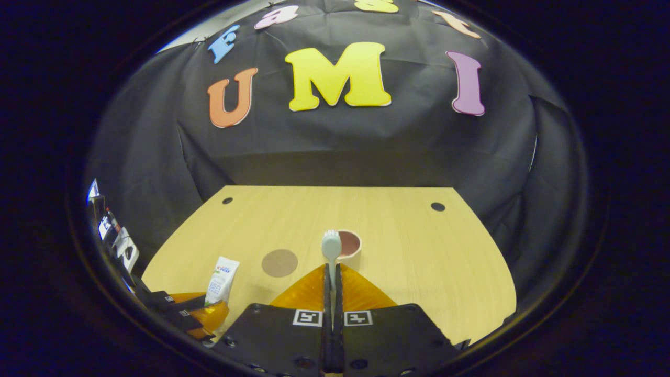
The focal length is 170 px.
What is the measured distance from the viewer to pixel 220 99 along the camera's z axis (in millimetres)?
487

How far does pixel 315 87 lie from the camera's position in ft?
1.478

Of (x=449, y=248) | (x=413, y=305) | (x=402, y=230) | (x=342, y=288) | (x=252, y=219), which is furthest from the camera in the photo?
(x=252, y=219)

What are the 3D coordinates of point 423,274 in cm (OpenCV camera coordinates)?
(19.1, 20.0, 29.0)

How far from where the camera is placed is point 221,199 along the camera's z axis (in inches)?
24.33

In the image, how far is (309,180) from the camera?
66.0 cm

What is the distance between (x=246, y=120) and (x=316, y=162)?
351mm

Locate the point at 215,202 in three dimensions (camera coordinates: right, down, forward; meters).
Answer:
(-0.532, 0.045, 0.598)

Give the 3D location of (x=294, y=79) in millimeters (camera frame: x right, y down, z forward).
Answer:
(-146, -449, 443)

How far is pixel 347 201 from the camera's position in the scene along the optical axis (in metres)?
0.564

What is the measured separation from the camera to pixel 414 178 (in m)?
0.590

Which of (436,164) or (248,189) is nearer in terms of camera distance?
(436,164)

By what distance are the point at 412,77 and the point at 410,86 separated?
42 mm

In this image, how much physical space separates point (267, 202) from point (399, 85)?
0.647 metres

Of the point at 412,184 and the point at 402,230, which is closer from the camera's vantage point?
the point at 402,230

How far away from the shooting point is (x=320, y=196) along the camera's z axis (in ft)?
1.968

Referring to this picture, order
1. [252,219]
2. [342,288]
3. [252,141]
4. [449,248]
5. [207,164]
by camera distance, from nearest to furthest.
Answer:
[342,288]
[449,248]
[252,219]
[252,141]
[207,164]

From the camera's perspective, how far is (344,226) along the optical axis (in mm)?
456

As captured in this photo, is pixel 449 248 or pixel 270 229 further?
pixel 270 229

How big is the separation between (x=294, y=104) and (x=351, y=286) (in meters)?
0.599

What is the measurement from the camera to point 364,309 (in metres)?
0.072

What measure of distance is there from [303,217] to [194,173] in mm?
790

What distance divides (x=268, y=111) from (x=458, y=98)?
676mm
